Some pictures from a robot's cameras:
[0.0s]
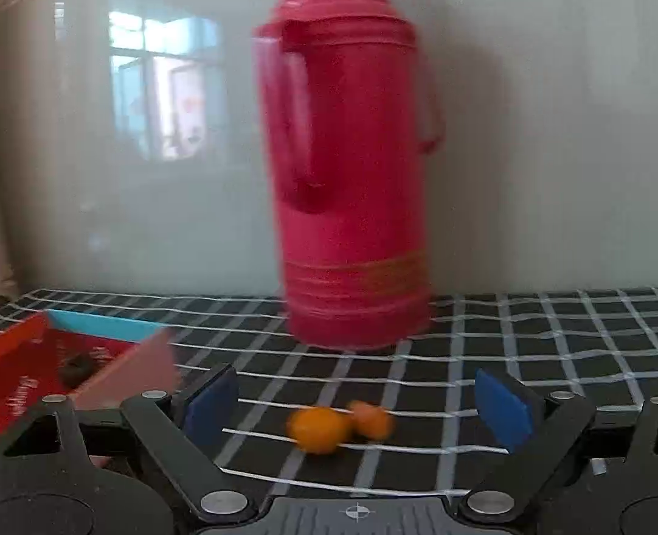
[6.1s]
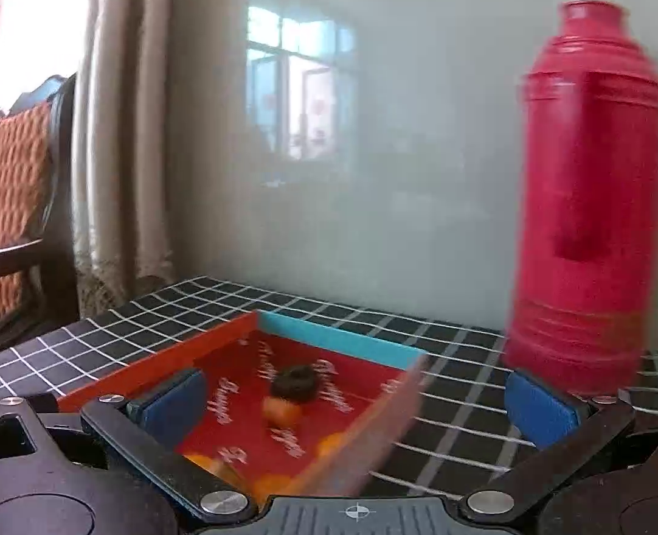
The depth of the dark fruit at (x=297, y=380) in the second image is 14.5 inches.
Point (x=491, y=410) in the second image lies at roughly 13.7 inches from the camera.
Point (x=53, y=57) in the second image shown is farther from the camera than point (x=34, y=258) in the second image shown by 16.0 inches.
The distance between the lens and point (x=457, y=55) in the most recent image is 19.5 inches.
